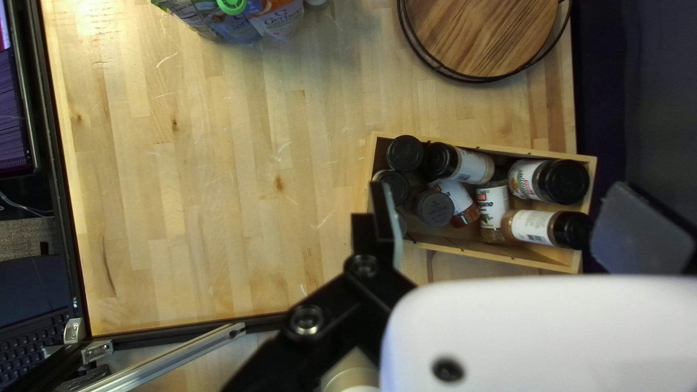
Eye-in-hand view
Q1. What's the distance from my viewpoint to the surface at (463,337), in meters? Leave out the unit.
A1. 0.078

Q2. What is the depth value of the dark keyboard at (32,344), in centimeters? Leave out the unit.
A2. 75.4

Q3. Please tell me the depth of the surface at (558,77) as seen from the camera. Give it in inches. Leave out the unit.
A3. 22.9

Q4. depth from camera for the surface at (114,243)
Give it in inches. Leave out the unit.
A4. 22.5

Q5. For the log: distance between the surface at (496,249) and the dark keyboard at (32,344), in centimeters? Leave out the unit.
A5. 88.5

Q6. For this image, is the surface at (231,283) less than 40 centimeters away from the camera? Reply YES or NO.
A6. NO

